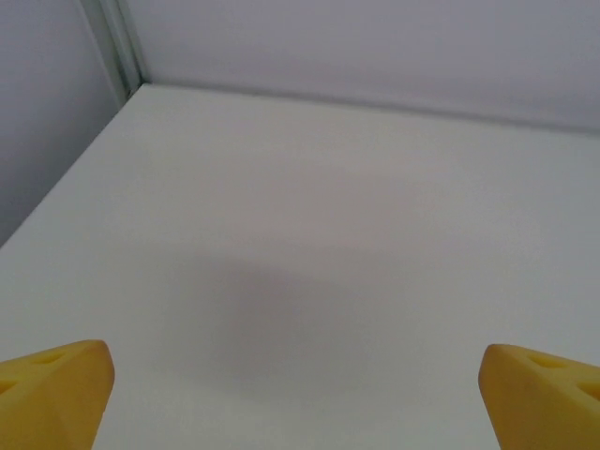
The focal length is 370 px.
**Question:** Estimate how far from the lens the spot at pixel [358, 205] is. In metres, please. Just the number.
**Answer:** 0.314

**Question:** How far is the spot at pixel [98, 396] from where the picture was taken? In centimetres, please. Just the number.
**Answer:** 8.8

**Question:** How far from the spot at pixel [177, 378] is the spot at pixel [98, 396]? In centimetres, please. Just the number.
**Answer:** 14.5

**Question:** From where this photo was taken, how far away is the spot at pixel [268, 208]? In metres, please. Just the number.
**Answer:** 0.308

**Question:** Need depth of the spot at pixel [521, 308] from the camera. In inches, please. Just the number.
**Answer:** 10.1

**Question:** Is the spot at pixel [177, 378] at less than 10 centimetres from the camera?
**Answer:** No.

